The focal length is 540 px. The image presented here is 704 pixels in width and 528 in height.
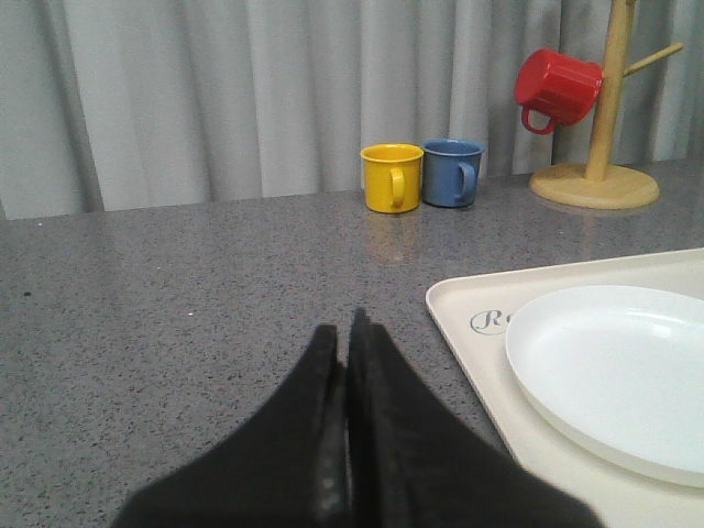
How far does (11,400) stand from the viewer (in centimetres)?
36.3

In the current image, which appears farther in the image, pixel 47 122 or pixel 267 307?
pixel 47 122

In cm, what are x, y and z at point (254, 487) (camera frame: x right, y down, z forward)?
(-1.1, 2.8, 6.0)

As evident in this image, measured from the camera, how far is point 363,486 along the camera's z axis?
0.086 metres

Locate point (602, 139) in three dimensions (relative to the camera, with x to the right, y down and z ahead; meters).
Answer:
(0.307, -0.124, 0.670)

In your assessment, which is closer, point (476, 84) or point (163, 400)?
point (163, 400)

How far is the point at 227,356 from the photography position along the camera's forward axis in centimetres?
39.9

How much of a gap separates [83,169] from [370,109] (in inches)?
14.61

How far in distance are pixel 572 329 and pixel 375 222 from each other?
0.276m

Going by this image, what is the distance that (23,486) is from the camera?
29.7 cm

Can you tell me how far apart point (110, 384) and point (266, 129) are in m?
0.397

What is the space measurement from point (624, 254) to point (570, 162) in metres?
0.285

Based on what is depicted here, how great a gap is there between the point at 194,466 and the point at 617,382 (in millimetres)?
353

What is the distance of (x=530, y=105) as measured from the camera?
62.9 centimetres

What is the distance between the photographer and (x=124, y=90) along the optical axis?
636 millimetres

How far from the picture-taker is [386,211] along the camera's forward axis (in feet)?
2.143

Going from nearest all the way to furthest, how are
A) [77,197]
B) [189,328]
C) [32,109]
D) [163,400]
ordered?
[163,400], [189,328], [32,109], [77,197]

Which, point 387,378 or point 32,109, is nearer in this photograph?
point 387,378

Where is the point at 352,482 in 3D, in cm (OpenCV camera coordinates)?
(0.0, 4.5, 10.0)

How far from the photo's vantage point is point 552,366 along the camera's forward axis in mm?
371

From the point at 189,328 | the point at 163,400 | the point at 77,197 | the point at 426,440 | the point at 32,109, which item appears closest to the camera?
the point at 426,440

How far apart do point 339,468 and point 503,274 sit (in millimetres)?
419

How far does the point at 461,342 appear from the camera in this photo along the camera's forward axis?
0.403 m
